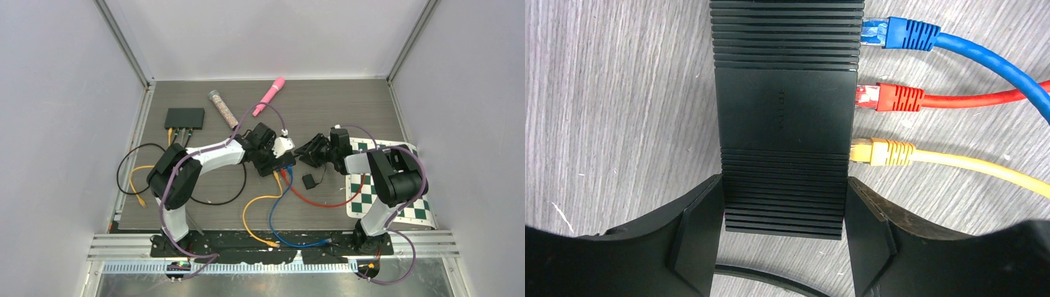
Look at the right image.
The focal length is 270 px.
Question: What's the sideways correction so the jaws line up with the red plug at (893, 98)? (Unit: inches) No need to be exact. Return JSON. Use signs: + is right.
Answer: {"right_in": 2}

Question: how much distance between gripper fingers and the blue plug at (903, 32)
(Unit: inches) No need to be exact. Return JSON.
Answer: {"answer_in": 4}

Question: Which way, and how far, should the hand shift sideways to be centered on the yellow plug at (887, 152)? (Unit: inches) No need to be exact. Return JSON. Count right as positive.
Answer: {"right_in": 2}

